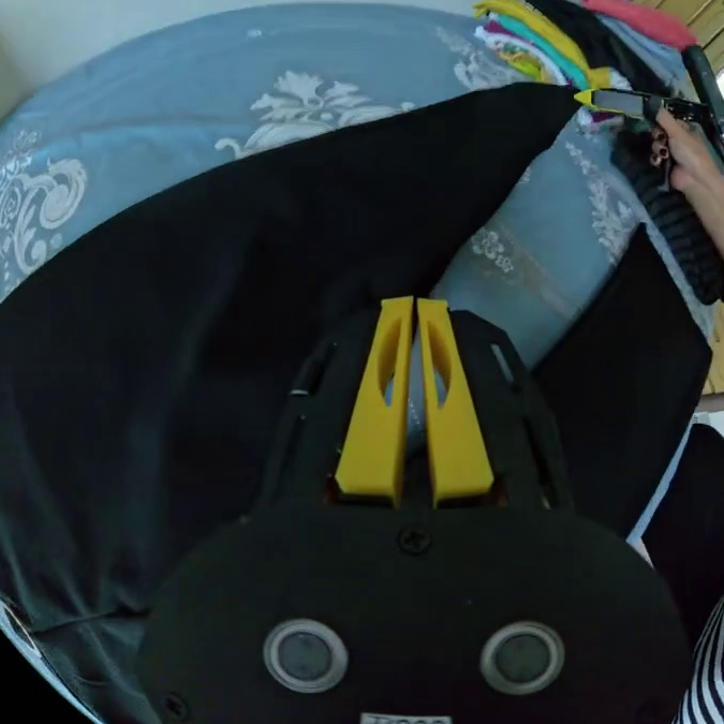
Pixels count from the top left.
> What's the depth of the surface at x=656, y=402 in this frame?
27.5cm.
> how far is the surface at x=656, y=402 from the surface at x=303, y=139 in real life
54.2cm.
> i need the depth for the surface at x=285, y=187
24.7cm.
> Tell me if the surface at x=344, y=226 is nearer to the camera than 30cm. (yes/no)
Yes.
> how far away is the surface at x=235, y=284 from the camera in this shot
22.6cm.
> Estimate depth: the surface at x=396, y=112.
29.3cm.
